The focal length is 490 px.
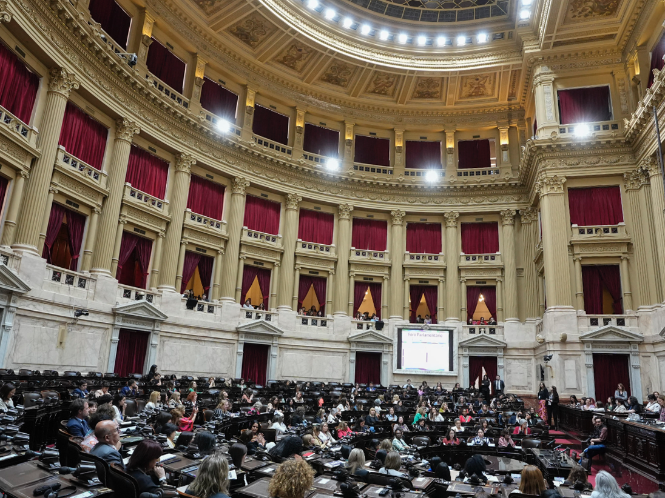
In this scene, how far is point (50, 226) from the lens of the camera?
680 inches

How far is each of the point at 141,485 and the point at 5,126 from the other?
14.2 meters

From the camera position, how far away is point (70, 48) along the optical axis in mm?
17302

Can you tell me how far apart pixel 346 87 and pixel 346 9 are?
13.2 ft

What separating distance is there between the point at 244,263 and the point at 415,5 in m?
17.3

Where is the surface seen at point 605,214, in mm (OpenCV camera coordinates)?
(12519, -1572, 22609)

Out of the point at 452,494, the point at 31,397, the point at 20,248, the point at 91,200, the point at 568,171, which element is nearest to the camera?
the point at 452,494

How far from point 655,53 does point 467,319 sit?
1483 centimetres

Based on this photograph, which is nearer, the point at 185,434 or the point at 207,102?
the point at 185,434

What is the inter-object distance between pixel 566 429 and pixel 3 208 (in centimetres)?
1972

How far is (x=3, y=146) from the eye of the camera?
49.7 ft

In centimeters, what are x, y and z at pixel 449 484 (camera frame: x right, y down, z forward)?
(160, 323, 674)

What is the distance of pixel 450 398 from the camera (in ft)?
66.2

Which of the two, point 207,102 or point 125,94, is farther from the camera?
point 207,102

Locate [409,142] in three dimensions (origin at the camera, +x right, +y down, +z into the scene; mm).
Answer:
(4642, -6378, 29625)

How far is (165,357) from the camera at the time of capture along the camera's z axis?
20.3 metres

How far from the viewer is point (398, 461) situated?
706cm

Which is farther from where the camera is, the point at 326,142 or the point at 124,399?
the point at 326,142

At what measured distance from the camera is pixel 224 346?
22.3 meters

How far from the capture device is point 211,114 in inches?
946

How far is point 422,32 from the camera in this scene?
28152 millimetres

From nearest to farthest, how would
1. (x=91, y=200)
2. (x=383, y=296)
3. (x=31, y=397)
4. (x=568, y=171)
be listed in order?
(x=31, y=397), (x=91, y=200), (x=568, y=171), (x=383, y=296)

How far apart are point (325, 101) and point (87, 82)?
13.6 metres
